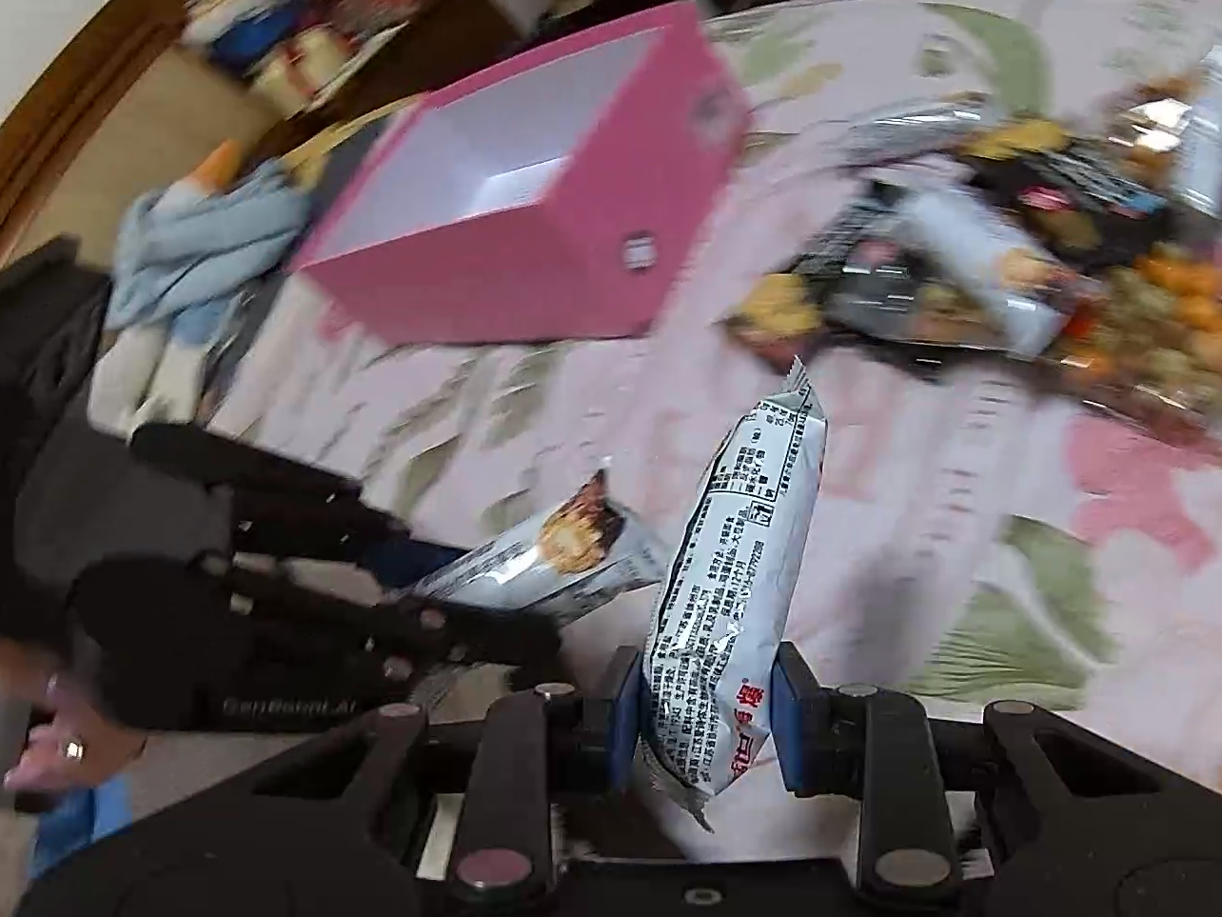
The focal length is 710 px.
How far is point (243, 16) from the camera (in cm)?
87.2
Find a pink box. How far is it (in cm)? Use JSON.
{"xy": [628, 138], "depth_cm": 35.2}
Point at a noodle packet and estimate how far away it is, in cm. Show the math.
Pixel: (723, 602)
Endpoints: (683, 804), (765, 398)
Apparent size = √((765 - 683)² + (804 - 398)²) = 414 px
Physical size ≈ 8.3 cm
Depth = focal length × physical size / apparent size = 710 × 8.3 / 414 = 14.2 cm
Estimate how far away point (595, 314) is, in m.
0.394
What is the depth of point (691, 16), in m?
0.383
